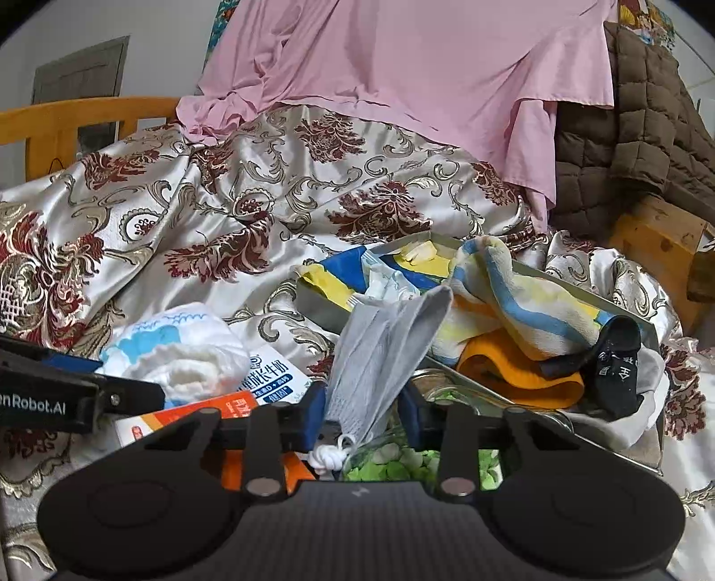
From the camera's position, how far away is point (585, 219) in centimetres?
60.7

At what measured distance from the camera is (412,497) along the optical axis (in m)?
0.053

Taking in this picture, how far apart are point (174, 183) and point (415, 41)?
0.861 m

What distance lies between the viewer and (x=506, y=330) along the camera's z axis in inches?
8.55

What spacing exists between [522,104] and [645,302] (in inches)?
21.46

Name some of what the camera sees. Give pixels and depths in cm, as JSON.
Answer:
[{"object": "black sock", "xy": [619, 362], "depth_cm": 16.5}, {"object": "grey face mask", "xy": [384, 349], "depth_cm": 14.0}, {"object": "white carton", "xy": [273, 380], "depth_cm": 20.6}]

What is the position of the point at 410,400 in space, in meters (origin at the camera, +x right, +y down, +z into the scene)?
(0.017, 0.032, 0.114)

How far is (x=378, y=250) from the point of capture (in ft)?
1.346

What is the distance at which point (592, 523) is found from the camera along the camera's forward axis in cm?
3.7

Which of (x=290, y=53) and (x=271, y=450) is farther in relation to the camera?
(x=290, y=53)

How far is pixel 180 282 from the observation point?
257 millimetres

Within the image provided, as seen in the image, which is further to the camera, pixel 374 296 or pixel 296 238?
pixel 296 238

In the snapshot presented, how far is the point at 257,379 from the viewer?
203 millimetres

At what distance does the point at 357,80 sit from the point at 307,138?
424 mm

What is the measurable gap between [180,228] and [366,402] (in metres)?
0.361

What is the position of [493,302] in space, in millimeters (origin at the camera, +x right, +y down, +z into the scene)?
(88, -5, 209)

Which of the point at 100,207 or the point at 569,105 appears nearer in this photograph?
the point at 100,207

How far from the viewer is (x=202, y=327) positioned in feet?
0.673
